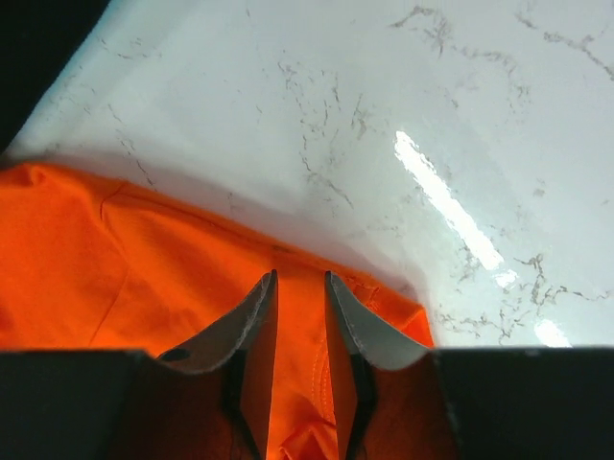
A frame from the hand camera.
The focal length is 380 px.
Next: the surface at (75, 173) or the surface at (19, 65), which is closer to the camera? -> surface at (19, 65)
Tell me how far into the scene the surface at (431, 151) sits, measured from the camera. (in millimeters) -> 147
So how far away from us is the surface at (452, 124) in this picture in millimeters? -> 143
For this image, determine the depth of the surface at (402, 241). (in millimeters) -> 162
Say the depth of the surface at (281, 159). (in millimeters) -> 155
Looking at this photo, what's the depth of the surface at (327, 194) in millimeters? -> 158
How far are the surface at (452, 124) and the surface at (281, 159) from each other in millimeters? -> 68
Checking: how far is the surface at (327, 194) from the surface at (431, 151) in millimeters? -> 44
